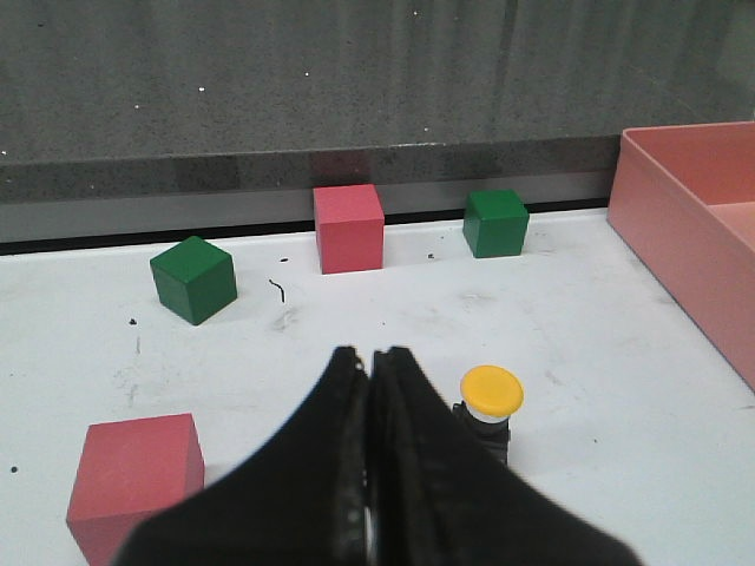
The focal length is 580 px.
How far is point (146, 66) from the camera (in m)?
0.69
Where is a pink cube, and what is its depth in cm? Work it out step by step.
Location: (349, 221)
Edge pixels: (347, 186), (353, 270)
Size in the image = √((353 − 347)² + (270 − 186)²) = 84 px
Physical size ≈ 8.0 cm
Depth = focal length × physical size ÷ size in the image = 580 × 8.0 ÷ 84 = 55.2 cm
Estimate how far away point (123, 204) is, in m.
0.55
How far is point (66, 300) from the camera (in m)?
0.51
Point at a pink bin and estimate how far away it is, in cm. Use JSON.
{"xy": [682, 197], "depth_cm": 49.6}
